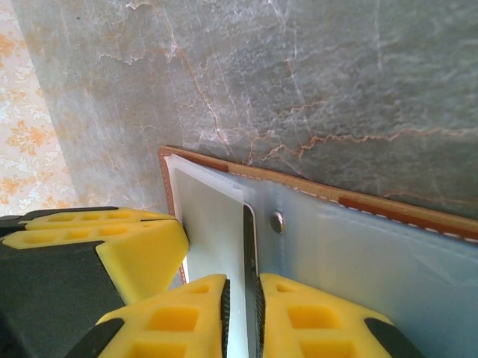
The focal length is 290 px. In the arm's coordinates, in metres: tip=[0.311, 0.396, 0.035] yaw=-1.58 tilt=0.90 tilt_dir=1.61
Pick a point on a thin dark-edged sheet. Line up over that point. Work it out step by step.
Thin dark-edged sheet: at (250, 247)
Where the gripper would land: (254, 278)
Error right in the image: about -0.004 m
Error up in the image: about 0.010 m
Image right, in the arm's axes = (cos(yaw), sin(yaw)) = (cos(-1.58), sin(-1.58)) = (-0.009, -1.000)
Image up, in the arm's axes = (-sin(yaw), cos(yaw)) = (1.000, -0.009)
Move = error right * image right + error up * image up = -0.004 * (-0.009, -1.000) + 0.010 * (1.000, -0.009) = (0.010, 0.004) m
Goal = tip + move = (0.311, 0.396) + (0.010, 0.004) = (0.321, 0.400) m
Distance to move = sqrt(0.010^2 + 0.004^2) = 0.011 m
Lined up already (within 0.02 m)? 0.011 < 0.02, so yes
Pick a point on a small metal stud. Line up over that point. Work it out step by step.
Small metal stud: at (276, 221)
Where the gripper would land: (254, 278)
Error right in the image: about 0.003 m
Error up in the image: about 0.022 m
Image right, in the arm's axes = (cos(yaw), sin(yaw)) = (cos(-1.58), sin(-1.58)) = (-0.009, -1.000)
Image up, in the arm's axes = (-sin(yaw), cos(yaw)) = (1.000, -0.009)
Move = error right * image right + error up * image up = 0.003 * (-0.009, -1.000) + 0.022 * (1.000, -0.009) = (0.022, -0.003) m
Goal = tip + move = (0.311, 0.396) + (0.022, -0.003) = (0.333, 0.393) m
Distance to move = sqrt(0.022^2 + (-0.003)^2) = 0.022 m
Lined up already (within 0.02 m)? 0.022 >= 0.02, so no
